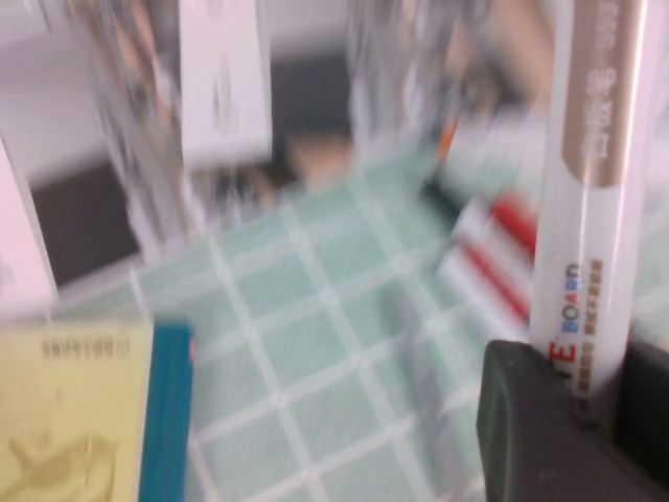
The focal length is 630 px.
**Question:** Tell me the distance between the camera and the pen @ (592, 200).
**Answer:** Approximately 9.6cm.

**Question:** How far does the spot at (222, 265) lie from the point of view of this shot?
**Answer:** Approximately 38.4cm.

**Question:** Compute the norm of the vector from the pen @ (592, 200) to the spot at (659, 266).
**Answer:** Approximately 33.3cm.

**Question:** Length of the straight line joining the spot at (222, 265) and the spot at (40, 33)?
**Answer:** Approximately 23.2cm.

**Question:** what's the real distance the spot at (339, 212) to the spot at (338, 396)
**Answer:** Approximately 11.8cm.

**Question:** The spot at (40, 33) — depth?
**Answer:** Approximately 46.1cm.

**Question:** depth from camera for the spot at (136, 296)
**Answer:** Approximately 37.3cm.

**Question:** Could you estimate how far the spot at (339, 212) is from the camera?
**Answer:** Approximately 40.2cm.

